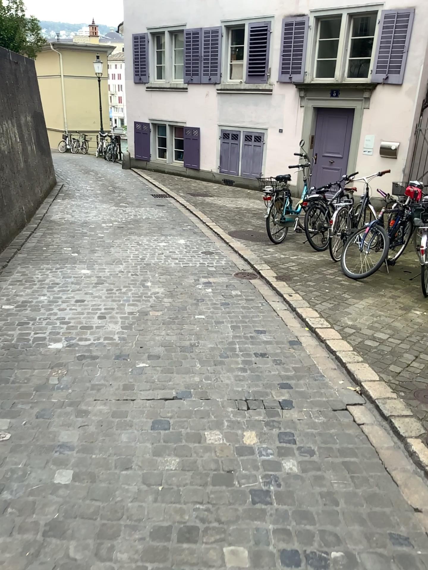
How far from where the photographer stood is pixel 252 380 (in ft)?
10.1

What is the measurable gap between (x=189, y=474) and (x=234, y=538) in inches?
16.1

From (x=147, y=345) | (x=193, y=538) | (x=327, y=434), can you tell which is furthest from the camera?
(x=147, y=345)

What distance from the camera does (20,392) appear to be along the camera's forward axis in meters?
2.77

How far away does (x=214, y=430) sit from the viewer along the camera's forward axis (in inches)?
99.6

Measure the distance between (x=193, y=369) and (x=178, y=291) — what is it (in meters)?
1.59

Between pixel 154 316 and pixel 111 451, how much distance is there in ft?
5.95

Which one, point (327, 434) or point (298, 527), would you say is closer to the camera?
point (298, 527)

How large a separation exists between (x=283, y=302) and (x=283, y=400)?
175 centimetres

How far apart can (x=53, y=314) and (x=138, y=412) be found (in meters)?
1.63

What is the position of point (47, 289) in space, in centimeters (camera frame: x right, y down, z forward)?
(-155, 10, 443)

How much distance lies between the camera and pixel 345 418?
271 cm

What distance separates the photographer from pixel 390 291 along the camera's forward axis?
4.89 meters

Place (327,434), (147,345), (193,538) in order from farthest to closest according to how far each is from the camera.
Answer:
(147,345)
(327,434)
(193,538)

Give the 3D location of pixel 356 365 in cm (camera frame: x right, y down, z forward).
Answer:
(99, 60, 328)

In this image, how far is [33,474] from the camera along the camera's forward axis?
2.10 metres

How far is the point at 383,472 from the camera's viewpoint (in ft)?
7.49

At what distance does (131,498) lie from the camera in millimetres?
2016

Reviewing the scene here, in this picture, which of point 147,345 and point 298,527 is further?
point 147,345

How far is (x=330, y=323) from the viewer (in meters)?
4.04

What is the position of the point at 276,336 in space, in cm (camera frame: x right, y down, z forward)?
(51, 46, 381)

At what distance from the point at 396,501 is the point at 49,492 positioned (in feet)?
4.98
